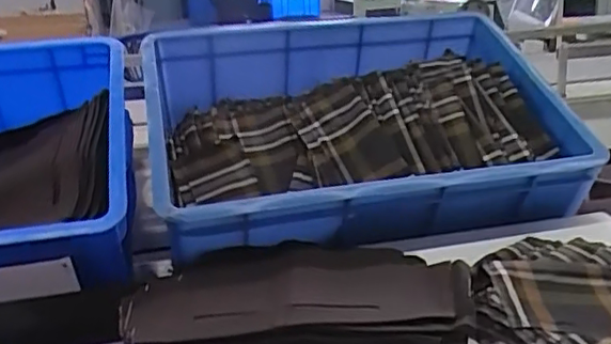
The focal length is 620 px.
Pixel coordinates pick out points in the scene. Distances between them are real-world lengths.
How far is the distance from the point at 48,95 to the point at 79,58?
0.070 meters

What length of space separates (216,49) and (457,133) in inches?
13.49

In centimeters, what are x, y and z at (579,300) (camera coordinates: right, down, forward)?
(24.2, 11.4, 55.0)

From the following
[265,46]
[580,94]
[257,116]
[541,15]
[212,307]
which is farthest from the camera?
[541,15]

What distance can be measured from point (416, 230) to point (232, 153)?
0.236 meters

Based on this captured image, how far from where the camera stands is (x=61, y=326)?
79.7 cm

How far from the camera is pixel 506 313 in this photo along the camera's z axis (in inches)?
20.64

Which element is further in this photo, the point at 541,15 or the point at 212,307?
the point at 541,15

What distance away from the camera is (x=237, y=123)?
792 mm

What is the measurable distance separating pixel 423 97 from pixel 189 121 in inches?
11.82

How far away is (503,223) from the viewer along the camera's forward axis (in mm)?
736

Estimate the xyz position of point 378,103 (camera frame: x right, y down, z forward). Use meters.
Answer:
(0.093, -0.088, 0.792)

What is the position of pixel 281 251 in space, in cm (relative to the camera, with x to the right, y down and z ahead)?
(-2.6, 8.5, 66.5)

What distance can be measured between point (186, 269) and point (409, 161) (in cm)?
29.0

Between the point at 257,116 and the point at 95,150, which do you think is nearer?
the point at 95,150

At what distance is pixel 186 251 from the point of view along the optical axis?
0.669 metres

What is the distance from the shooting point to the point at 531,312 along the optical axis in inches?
20.63

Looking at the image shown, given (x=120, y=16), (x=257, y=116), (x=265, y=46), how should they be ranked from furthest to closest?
1. (x=120, y=16)
2. (x=265, y=46)
3. (x=257, y=116)

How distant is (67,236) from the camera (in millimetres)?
604

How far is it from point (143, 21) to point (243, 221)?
1.072 m

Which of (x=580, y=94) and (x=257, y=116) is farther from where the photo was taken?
(x=580, y=94)

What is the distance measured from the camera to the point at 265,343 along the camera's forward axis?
0.515 meters

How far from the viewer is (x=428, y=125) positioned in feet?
2.484
